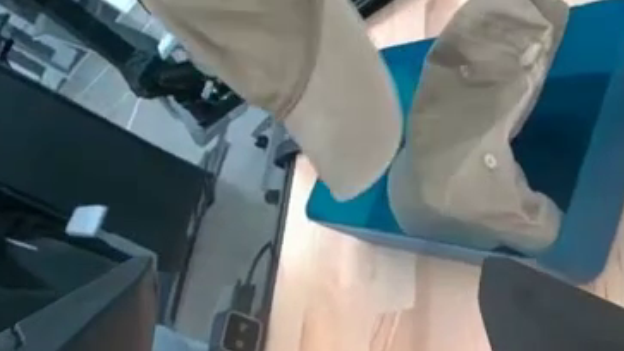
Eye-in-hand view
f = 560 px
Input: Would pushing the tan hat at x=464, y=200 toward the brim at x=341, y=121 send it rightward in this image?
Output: no
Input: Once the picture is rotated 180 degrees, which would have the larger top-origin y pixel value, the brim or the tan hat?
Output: the brim
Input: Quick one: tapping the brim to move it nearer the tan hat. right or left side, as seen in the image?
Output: left
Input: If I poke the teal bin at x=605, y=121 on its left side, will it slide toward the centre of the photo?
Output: no
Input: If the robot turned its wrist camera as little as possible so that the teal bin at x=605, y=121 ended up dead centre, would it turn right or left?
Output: right
